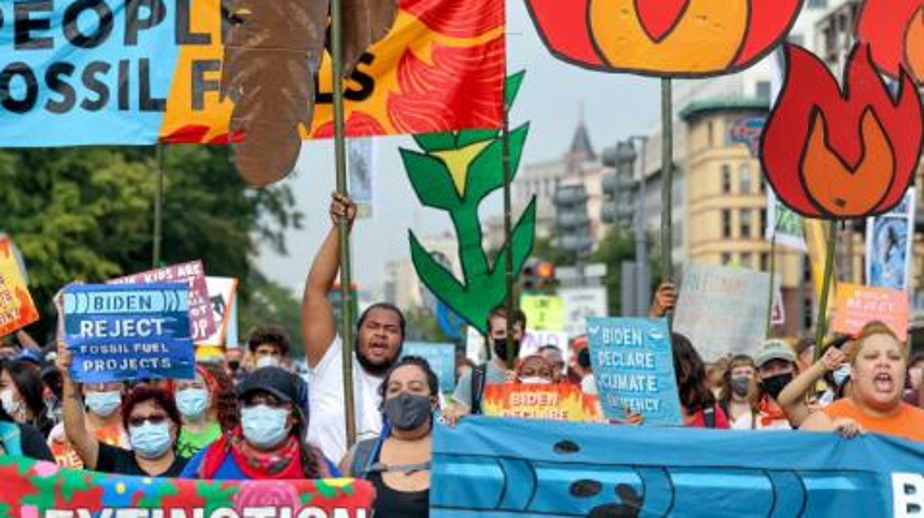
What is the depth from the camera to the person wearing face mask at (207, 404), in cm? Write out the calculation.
Opposite edges: (198, 363), (205, 447)
Actual span across the line of sight ≈ 33.4 cm
Span in the image = √((205 − 198)² + (447 − 363)²) = 84 px
Focal length ≈ 2660 px
Distance = focal length × actual span / span in the image = 2660 × 33.4 / 84 = 1057.7 cm
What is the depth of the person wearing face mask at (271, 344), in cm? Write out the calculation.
Opposite edges: (246, 347), (290, 347)
Actual span across the line of sight ≈ 21.1 cm
Span in the image = 290 − 246 = 44 px
Distance = focal length × actual span / span in the image = 2660 × 21.1 / 44 = 1275.6 cm
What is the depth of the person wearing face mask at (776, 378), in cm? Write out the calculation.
Opposite edges: (775, 338), (779, 428)
Actual span across the line of sight ≈ 36.9 cm
Span in the image = √((779 − 775)² + (428 − 338)²) = 90 px
Distance = focal length × actual span / span in the image = 2660 × 36.9 / 90 = 1090.6 cm
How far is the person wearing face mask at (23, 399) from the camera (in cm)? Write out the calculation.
Opposite edges: (26, 361), (46, 439)
Actual span across the line of sight ≈ 34.0 cm
Span in the image = √((46 − 26)² + (439 − 361)²) = 81 px
Distance = focal length × actual span / span in the image = 2660 × 34.0 / 81 = 1116.5 cm
